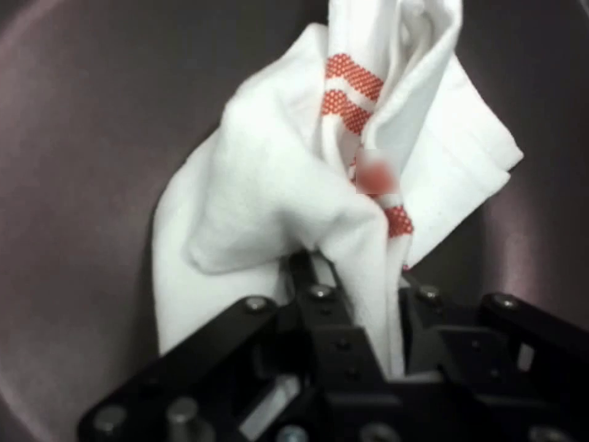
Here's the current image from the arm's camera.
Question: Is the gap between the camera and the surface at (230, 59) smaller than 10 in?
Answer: yes

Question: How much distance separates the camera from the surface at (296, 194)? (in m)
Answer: 0.138 m

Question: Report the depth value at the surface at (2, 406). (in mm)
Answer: 143 mm

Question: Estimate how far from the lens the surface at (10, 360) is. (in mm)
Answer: 147 mm

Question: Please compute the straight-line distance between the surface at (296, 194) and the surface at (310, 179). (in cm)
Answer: 0.6 cm

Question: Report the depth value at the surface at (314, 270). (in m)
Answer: 0.146 m

